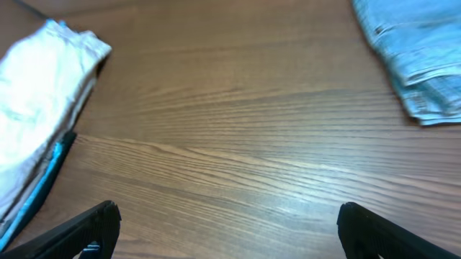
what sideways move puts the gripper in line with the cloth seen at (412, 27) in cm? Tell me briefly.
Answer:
24.7 cm right, more or less.
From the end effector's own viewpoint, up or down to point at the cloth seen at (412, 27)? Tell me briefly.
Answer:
Move up in the image.
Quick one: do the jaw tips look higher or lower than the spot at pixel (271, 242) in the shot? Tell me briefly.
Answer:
In the shot, the jaw tips appear higher than the spot at pixel (271, 242).
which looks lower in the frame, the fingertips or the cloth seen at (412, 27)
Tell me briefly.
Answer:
In the frame, the fingertips appear lower than the cloth seen at (412, 27).
